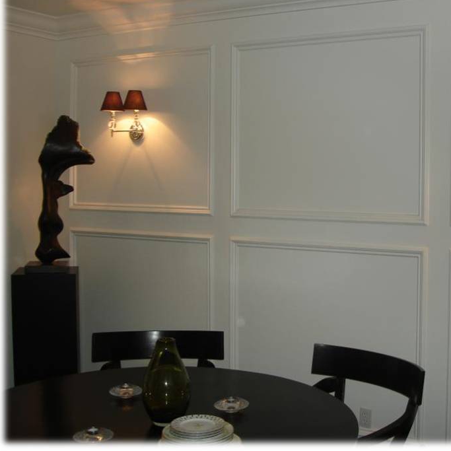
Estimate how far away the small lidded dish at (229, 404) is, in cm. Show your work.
Opposite edges: (213, 404), (248, 404)
Real size: about 11.0 cm
Apparent size = 248 - 213 = 35 px
Focal length: about 680 px
Distance = focal length * real size / apparent size = 680 * 11.0 / 35 = 213.7 cm
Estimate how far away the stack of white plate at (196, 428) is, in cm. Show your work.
Opposite edges: (160, 437), (240, 438)
Real size: about 21.3 cm
Apparent size = sqrt((240 - 160)^2 + (438 - 437)^2) = 80 px
Distance = focal length * real size / apparent size = 680 * 21.3 / 80 = 181.1 cm
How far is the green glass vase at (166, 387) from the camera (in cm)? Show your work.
Opposite edges: (164, 337), (164, 426)
Real size: about 25.6 cm
Apparent size = 426 - 337 = 89 px
Distance = focal length * real size / apparent size = 680 * 25.6 / 89 = 195.6 cm
